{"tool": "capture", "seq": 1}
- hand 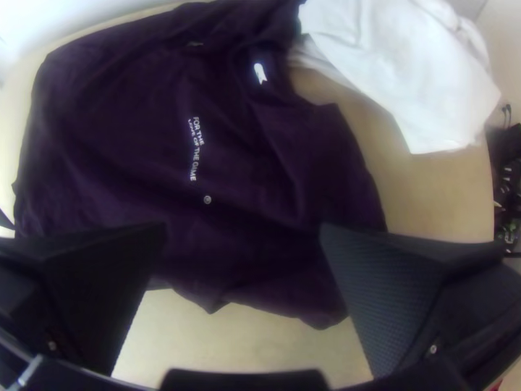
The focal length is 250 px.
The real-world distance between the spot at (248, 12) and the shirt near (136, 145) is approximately 23.9 cm.
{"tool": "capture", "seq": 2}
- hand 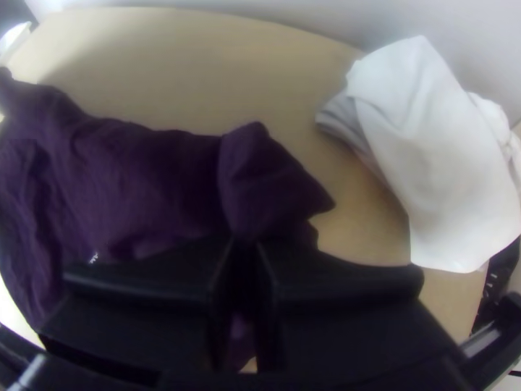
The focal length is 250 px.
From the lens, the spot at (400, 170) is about 22.3 cm away.
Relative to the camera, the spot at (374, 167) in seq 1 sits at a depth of 26.9 cm.
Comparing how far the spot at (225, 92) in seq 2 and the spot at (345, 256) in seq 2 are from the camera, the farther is the spot at (225, 92) in seq 2.
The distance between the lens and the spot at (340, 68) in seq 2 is 31.2 cm.
